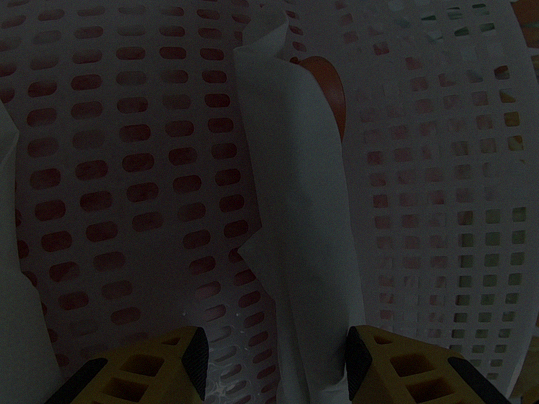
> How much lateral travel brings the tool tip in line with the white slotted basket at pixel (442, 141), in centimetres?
8.3 to the right
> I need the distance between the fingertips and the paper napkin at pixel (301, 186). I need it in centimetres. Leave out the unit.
5.0
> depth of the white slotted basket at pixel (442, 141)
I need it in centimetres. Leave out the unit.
11.8
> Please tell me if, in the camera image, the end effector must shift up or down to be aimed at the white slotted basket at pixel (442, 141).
up
